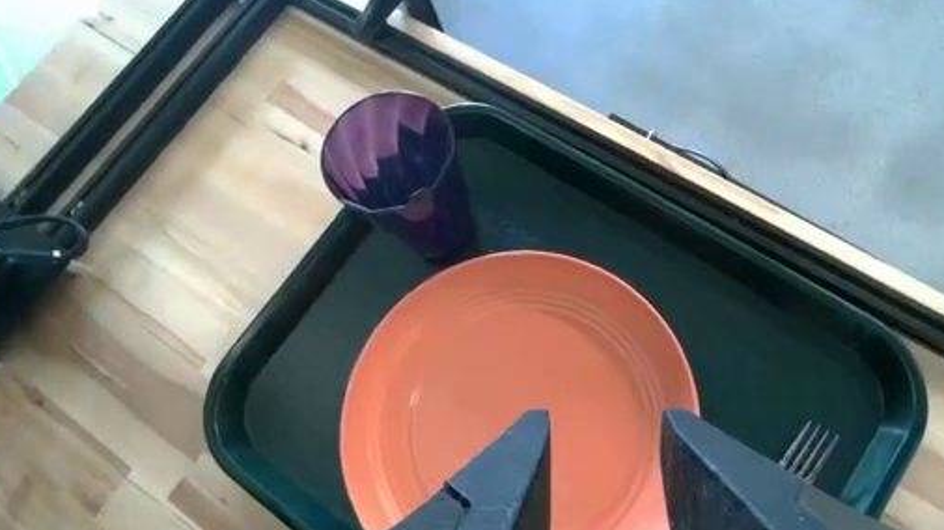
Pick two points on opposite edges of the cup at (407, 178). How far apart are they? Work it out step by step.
Real span ≈ 8.5 cm
Edge pixels: (334, 195), (458, 167)
Span in the image = √((458 − 334)² + (195 − 167)²) = 127 px
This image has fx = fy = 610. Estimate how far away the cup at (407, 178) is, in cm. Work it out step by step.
Depth = focal length × real span / span in the image = 610 × 8.5 / 127 = 40.8 cm
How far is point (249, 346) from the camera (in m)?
0.470
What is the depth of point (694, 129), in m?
1.416
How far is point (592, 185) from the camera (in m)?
0.483
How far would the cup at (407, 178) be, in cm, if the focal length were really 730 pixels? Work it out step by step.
Depth = focal length × real span / span in the image = 730 × 8.5 / 127 = 48.9 cm
